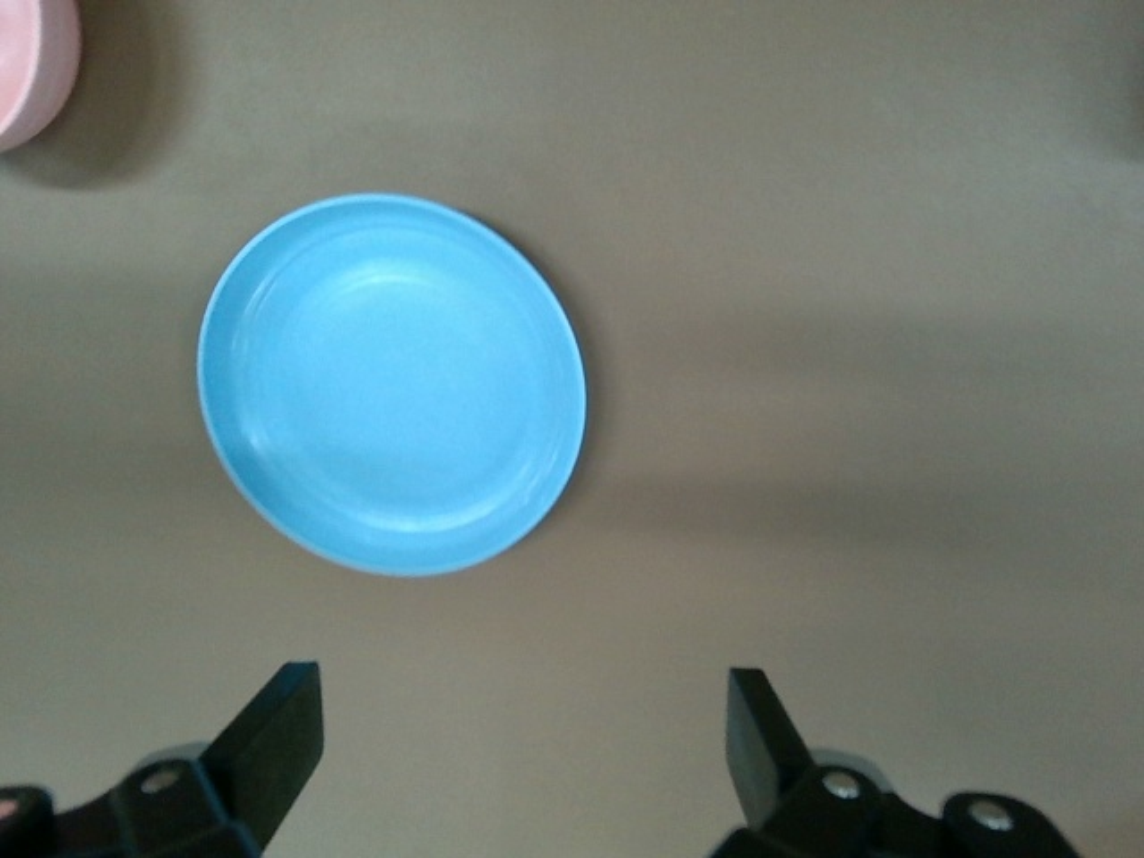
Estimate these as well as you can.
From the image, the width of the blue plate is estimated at 200 mm.
